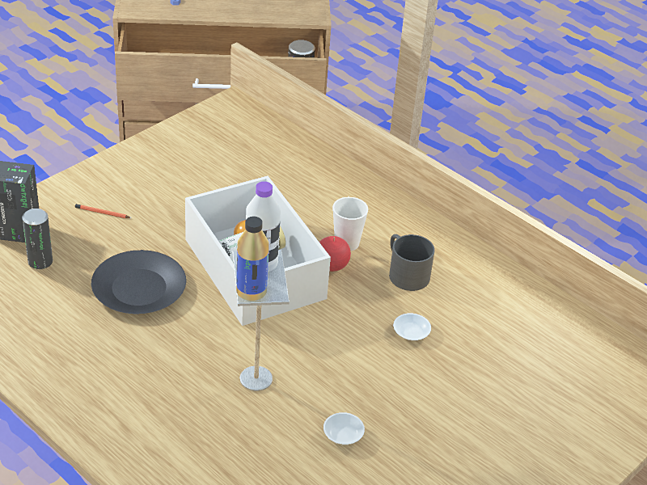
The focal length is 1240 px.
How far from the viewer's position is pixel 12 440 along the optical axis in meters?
3.347

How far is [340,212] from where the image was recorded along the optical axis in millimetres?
2771

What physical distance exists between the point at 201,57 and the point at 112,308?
39.22 inches

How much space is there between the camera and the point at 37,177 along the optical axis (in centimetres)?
420.9

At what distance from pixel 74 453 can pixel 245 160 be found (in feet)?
3.159

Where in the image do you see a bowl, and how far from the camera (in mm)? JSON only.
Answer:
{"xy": [412, 326], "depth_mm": 2601}

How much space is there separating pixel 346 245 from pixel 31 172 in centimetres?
69.6

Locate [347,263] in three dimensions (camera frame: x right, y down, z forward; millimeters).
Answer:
(52, 45, 2701)

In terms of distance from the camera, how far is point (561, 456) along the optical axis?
2.366 meters

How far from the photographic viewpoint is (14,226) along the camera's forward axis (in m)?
2.704

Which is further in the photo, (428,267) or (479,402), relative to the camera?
(428,267)

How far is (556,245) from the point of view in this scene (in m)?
2.677

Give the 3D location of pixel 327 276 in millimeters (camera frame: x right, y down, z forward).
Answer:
(8, 71, 2609)

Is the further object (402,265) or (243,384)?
(402,265)

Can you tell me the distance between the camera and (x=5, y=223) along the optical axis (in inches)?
106.31

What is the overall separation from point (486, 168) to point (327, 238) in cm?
181.5

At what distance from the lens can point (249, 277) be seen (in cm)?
219.3

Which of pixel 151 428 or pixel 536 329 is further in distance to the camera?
pixel 536 329

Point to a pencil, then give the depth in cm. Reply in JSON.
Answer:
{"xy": [102, 211], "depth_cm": 281.8}
